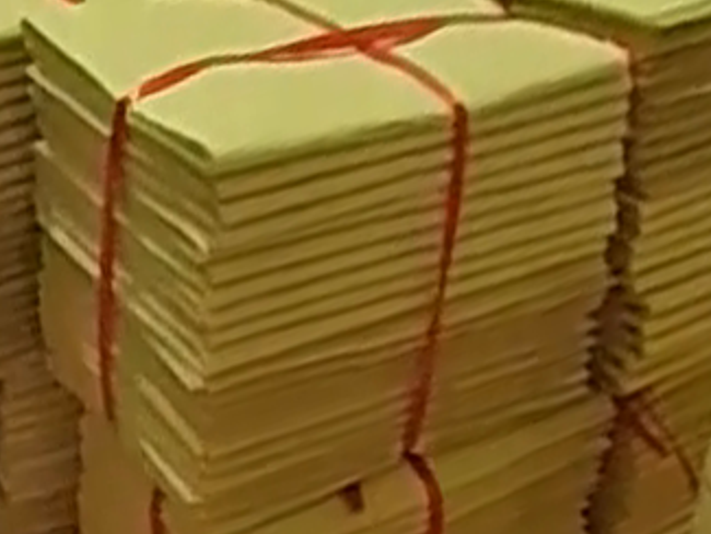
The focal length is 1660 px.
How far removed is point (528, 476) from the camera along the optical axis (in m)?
0.609

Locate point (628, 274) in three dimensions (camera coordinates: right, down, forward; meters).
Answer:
(0.093, 0.003, 0.590)

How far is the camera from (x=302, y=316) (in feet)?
1.665

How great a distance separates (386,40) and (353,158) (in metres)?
0.069

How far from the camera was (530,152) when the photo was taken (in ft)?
1.749

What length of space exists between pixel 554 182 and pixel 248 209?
11.5 centimetres

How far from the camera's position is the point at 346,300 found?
51.4cm

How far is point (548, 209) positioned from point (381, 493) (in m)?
0.108

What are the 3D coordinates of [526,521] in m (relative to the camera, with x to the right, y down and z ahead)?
(0.062, 0.094, 0.619)

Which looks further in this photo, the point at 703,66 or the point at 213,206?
the point at 703,66

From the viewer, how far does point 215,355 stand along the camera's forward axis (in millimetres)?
497

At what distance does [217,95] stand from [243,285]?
0.062 m

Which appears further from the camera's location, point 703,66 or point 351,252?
point 703,66

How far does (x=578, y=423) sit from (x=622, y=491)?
4.6 cm

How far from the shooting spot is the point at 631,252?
0.589 m

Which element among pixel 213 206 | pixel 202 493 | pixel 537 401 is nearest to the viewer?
pixel 213 206

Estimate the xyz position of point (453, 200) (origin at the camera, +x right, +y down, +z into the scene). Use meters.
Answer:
(0.029, -0.020, 0.521)

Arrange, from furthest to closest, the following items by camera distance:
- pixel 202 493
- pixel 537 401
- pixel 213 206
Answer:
1. pixel 537 401
2. pixel 202 493
3. pixel 213 206

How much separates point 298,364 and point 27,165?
0.123 metres

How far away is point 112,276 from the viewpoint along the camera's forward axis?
53.4 cm

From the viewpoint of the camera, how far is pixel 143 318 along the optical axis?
53.3 cm

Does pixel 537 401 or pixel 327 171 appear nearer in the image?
pixel 327 171

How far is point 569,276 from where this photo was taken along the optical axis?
0.571m
